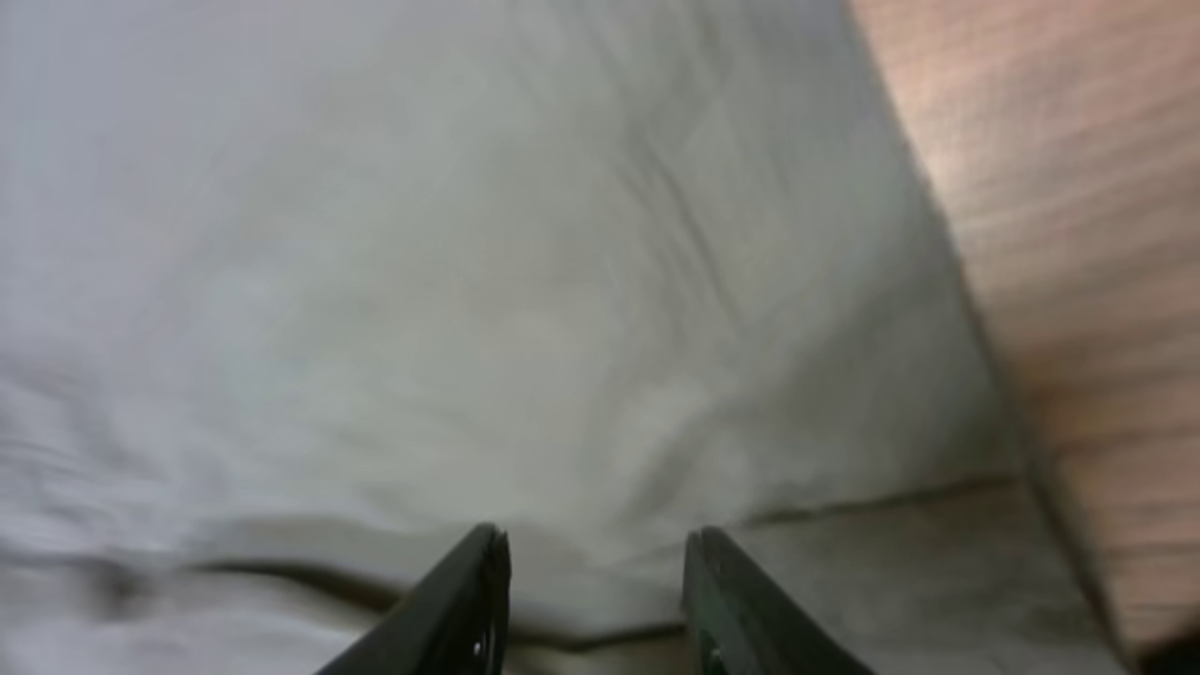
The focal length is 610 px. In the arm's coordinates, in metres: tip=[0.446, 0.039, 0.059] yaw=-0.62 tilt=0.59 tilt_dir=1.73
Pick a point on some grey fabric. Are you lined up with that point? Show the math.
Grey fabric: at (469, 282)
Spot straight below the gripper: (702, 469)
Gap right in the image ≈ -0.071 m
Gap up in the image ≈ 0.048 m
Image right, in the arm's axes = (cos(yaw), sin(yaw)) = (cos(-0.62), sin(-0.62)) = (0.814, -0.581)
Image up, in the arm's axes = (-sin(yaw), cos(yaw)) = (0.581, 0.814)
Move = gap right × image right + gap up × image up = -0.071 × (0.814, -0.581) + 0.048 × (0.581, 0.814) = (-0.030, 0.080) m
Target = tip + move = (0.446, 0.039) + (-0.030, 0.080) = (0.416, 0.119) m
Length of the move = √((-0.030)² + 0.080²) = 0.085 m
Lined up (within 0.02 m)? 0.085 ≥ 0.02, so no
